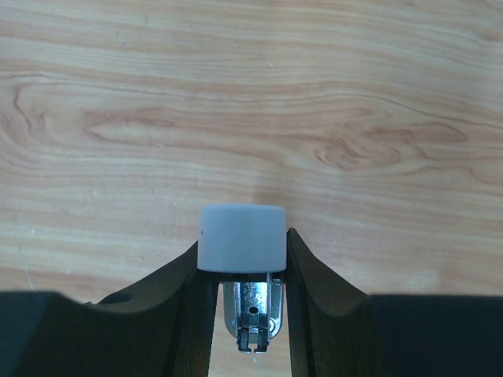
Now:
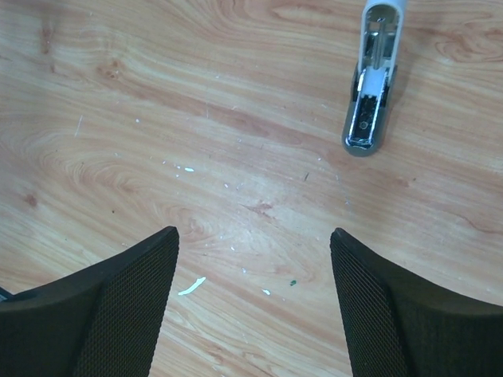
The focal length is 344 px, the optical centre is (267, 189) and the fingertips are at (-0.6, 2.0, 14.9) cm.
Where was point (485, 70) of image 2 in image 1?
[376, 176]
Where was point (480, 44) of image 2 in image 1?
[365, 146]
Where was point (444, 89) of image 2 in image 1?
[337, 204]
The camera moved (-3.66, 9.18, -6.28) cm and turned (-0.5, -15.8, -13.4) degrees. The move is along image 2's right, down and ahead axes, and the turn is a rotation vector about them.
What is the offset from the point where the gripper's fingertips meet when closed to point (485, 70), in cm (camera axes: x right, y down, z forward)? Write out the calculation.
Match in image 1: (376, 176)
Lens distortion: small
Without the rotation = (376, 176) rotated by (0.5, 15.8, 13.4) degrees = (493, 212)
Parallax in y = 212 − 70 = 142 px
Pixels from centre = 212 − 189 = 23 px
Depth = (focal length × move down − pixels from centre × move ahead) / parallax = (344 × 9.18 − 23 × (-6.28)) / 142 = (3157.92 − (-144.44)) / 142 = 3302.36 / 142 = 23.3 cm
Right of the camera ≈ 15.0 cm
Down from the camera ≈ -8.1 cm
Offset = (right, down, depth) − fingertips = (15.0, -8.1, 23.3) − (-0.6, 2.0, 14.9) = (15.6, -10.1, 8.4) cm
Between the fingers? no
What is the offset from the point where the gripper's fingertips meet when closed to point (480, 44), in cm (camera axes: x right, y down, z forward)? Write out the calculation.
Match in image 1: (365, 146)
Lens distortion: small
Without the rotation = (365, 146) rotated by (0.5, 15.8, 13.4) degrees = (488, 176)
Parallax in y = 176 − 44 = 132 px
Pixels from centre = 176 − 189 = -13 px
Depth = (focal length × move down − pixels from centre × move ahead) / parallax = (344 × 9.18 − (-13) × (-6.28)) / 132 = (3157.92 − 81.64) / 132 = 3076.28 / 132 = 23.3 cm
Right of the camera ≈ 14.6 cm
Down from the camera ≈ -10.0 cm
Offset = (right, down, depth) − fingertips = (14.6, -10.0, 23.3) − (-0.6, 2.0, 14.9) = (15.2, -12.0, 8.4) cm
Between the fingers? no
